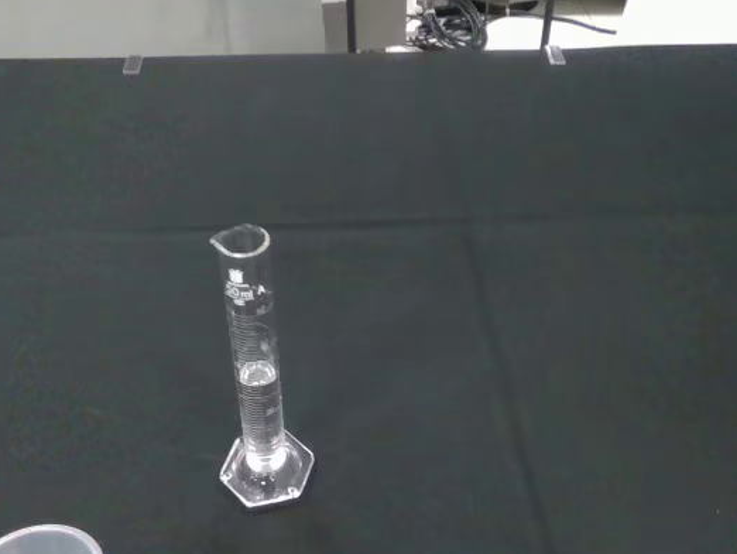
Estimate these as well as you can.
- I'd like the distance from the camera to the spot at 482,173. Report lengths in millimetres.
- 852 millimetres
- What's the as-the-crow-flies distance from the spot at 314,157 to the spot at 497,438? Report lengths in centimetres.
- 38.3 centimetres
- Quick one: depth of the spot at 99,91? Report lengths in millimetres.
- 961 millimetres
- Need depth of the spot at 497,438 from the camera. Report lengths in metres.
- 0.603 metres
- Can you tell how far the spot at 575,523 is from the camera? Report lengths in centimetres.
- 55.3 centimetres
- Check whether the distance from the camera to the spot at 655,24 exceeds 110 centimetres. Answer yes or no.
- yes
